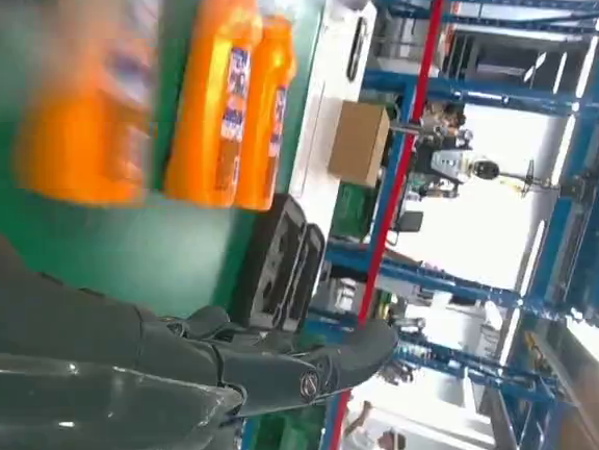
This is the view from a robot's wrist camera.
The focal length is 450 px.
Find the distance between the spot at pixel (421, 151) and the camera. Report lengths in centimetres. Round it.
I'd say 424 centimetres.
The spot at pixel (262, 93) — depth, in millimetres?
I'd say 624 millimetres.
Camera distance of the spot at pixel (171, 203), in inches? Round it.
Its depth is about 22 inches.
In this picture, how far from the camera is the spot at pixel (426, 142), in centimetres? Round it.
Close to 425 centimetres.
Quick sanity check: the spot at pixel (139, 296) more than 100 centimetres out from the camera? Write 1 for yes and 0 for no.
0
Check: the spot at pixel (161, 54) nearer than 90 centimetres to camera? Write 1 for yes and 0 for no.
1
